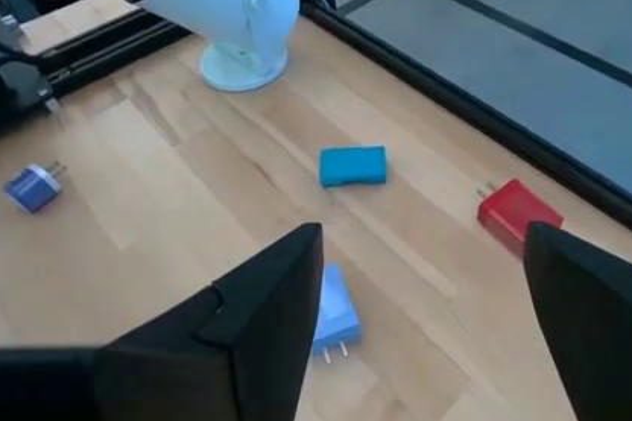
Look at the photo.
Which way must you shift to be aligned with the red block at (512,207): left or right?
Right for the red block at (512,207).

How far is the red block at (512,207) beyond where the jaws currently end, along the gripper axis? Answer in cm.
28.2 cm more.

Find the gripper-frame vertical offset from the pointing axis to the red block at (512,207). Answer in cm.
You'd move 13.0 cm down.

